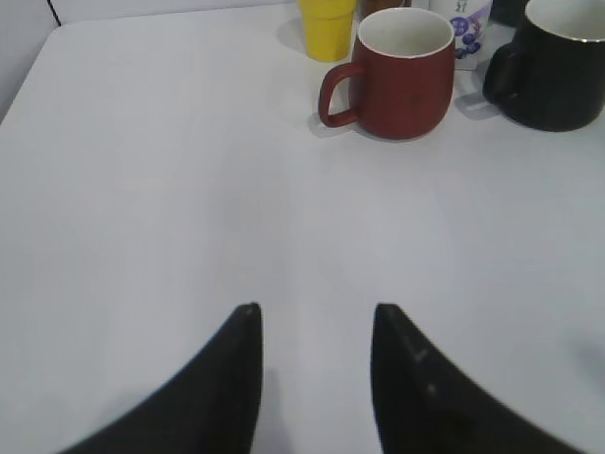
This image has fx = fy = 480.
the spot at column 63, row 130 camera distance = 45.6 centimeters
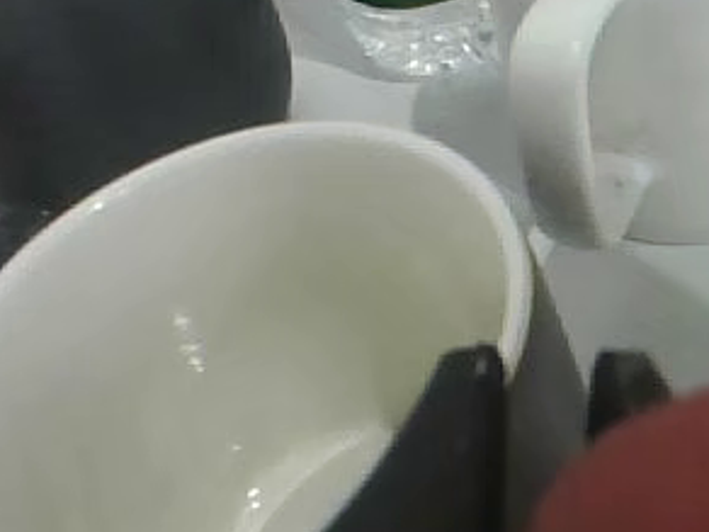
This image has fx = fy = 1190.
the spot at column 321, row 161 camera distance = 18.7 centimeters
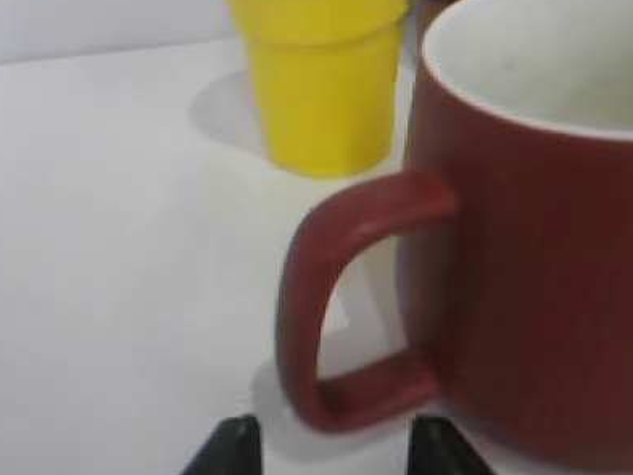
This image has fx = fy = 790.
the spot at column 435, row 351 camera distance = 17.2 centimeters
